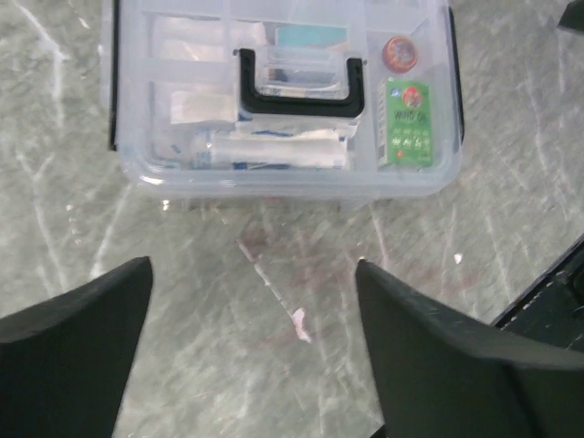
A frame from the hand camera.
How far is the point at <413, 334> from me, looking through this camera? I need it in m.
I'd say 0.094 m.
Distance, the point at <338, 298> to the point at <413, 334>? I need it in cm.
About 28.1 cm, straight-line.
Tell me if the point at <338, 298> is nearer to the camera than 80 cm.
yes
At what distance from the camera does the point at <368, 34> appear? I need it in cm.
It's roughly 26.3 cm from the lens.
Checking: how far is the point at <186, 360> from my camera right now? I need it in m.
Roughly 0.329 m.
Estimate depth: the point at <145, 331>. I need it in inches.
It's roughly 12.7 in from the lens.
